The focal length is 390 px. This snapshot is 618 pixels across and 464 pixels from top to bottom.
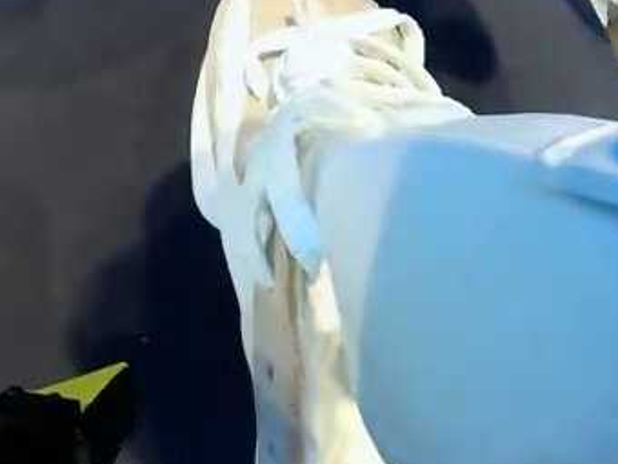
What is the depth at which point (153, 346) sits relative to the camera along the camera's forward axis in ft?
0.527

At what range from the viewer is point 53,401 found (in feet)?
0.211

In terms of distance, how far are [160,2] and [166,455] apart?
24.3 centimetres

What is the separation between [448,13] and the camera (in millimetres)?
218

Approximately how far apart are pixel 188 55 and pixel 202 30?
1.8 cm

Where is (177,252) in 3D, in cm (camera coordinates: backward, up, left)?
(-16.8, -0.9, 6.0)

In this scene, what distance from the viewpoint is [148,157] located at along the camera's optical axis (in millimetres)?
169

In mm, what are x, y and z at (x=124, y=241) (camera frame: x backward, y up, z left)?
(-163, -5, 85)

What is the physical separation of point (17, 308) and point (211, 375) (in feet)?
0.339

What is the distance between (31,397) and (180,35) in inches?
7.28

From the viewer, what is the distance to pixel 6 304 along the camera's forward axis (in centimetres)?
14.5

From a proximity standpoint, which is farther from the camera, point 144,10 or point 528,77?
point 528,77

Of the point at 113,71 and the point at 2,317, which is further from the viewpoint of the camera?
the point at 113,71

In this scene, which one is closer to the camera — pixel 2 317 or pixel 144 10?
pixel 2 317

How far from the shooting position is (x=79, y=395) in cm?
7.3

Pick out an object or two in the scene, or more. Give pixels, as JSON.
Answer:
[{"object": "pale tongue", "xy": [535, 324]}, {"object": "shoe", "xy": [273, 124]}]

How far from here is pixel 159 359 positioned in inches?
6.33

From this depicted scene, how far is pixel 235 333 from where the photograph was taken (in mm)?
169
